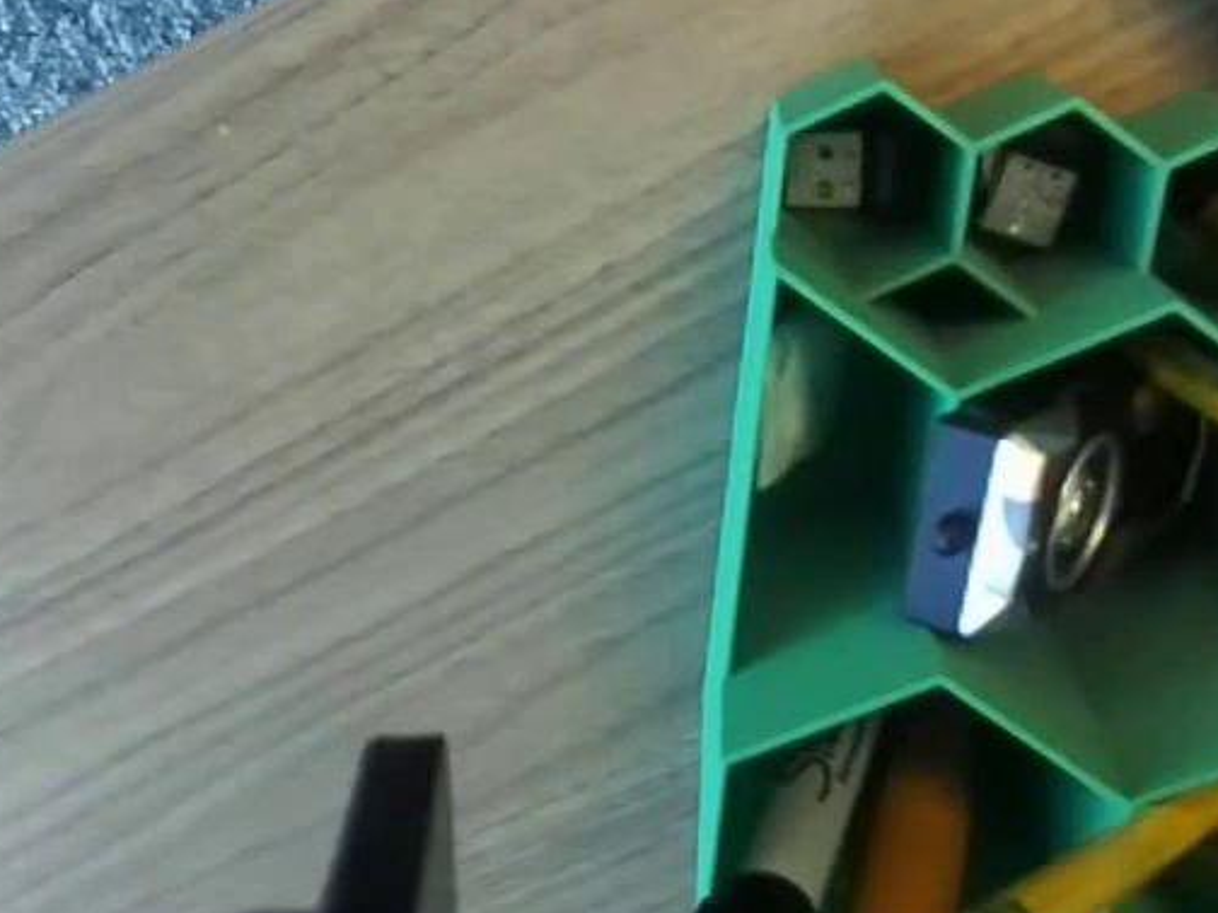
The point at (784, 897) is 3.3 inches above the table.
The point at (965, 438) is 2.8 inches above the table.
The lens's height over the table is 11.4 inches.
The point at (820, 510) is 1.1 inches above the table.
